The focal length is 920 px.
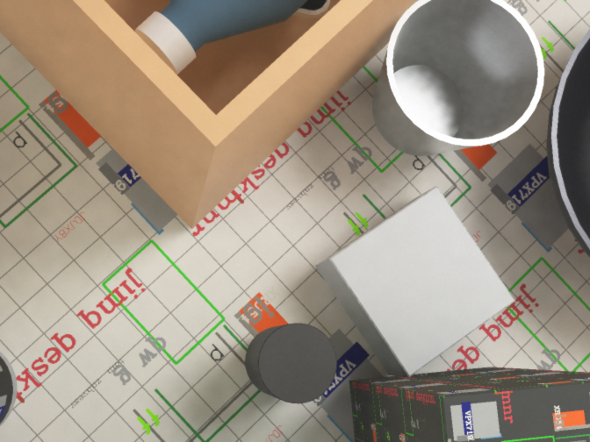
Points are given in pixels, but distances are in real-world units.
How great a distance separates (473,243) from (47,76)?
253 mm

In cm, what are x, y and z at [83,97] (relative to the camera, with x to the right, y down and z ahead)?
(-10.7, -6.3, 46.5)

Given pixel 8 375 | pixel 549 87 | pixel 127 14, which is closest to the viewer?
pixel 8 375

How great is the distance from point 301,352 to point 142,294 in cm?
11.1

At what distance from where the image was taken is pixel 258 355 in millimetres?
455

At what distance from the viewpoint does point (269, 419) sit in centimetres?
51.9

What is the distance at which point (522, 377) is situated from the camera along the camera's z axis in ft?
1.383

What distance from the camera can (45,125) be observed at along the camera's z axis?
0.522 metres

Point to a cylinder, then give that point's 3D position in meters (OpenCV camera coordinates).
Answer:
(291,362), at (-0.002, 0.070, 0.455)

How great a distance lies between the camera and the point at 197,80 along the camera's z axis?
1.759 feet

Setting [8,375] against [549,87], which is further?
[549,87]

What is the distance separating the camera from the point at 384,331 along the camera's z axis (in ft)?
1.604

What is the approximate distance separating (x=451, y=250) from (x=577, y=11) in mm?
192

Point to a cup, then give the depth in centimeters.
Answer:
(456, 76), 55.2 centimeters

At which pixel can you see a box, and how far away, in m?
(415, 284), 0.495 m

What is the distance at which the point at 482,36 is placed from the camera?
0.509m

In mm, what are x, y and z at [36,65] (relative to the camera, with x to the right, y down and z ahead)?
(-145, -87, 512)

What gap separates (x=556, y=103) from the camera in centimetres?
49.4

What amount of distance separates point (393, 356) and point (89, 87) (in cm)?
21.1
